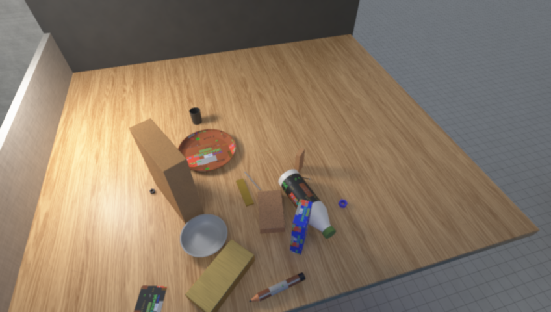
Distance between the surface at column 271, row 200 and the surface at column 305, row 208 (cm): 15.5
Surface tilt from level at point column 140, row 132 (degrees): 0
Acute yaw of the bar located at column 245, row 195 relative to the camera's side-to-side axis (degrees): 67
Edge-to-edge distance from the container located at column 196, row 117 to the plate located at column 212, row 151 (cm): 4.6
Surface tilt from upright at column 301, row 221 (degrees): 89
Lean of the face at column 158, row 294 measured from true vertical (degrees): 90
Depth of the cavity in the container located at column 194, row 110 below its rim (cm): 4.5
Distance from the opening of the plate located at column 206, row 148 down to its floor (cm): 1.5
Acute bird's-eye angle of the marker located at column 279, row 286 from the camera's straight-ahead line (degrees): 65
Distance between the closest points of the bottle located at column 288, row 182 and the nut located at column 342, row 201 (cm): 5.2
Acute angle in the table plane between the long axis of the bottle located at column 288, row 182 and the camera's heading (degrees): 30
